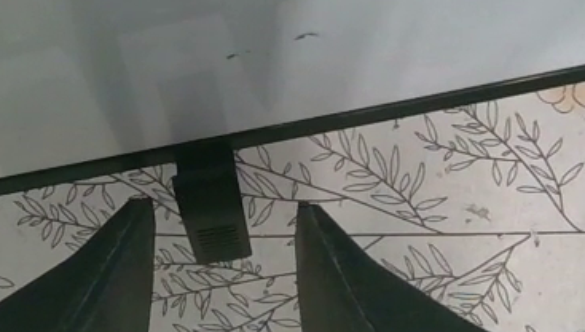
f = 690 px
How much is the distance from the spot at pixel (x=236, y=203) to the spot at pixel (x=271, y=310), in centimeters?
4.1 centimeters.
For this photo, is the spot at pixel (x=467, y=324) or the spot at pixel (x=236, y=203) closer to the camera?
The spot at pixel (x=467, y=324).
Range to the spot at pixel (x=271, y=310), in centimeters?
17.5 centimeters.
